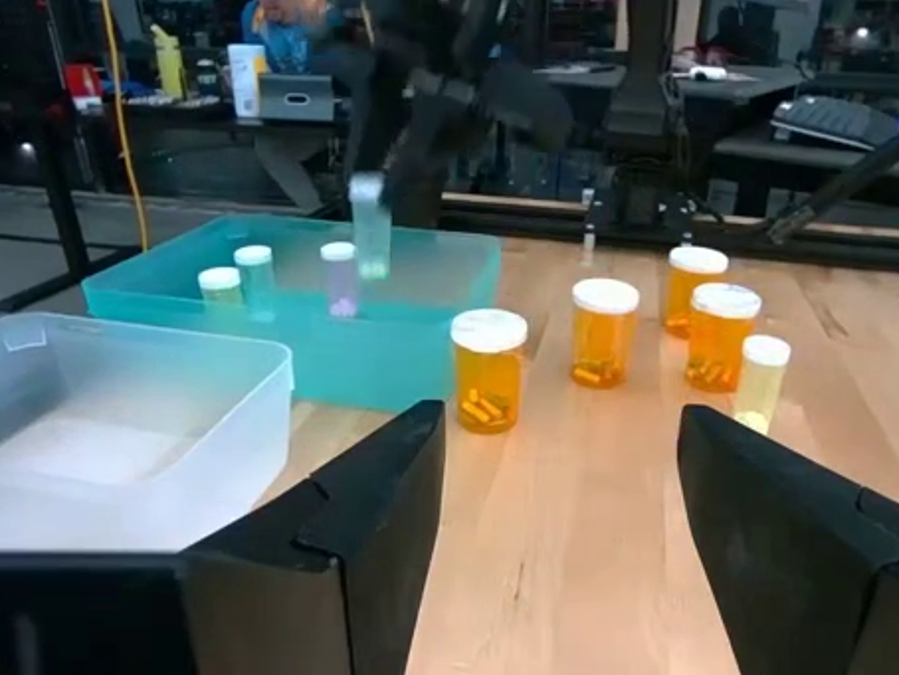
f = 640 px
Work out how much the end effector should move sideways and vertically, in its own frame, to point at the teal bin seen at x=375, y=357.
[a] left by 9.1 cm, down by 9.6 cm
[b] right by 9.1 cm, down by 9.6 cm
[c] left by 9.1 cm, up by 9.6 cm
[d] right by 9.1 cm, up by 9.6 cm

[a]

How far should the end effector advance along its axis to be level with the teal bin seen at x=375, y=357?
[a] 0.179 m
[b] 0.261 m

[b]

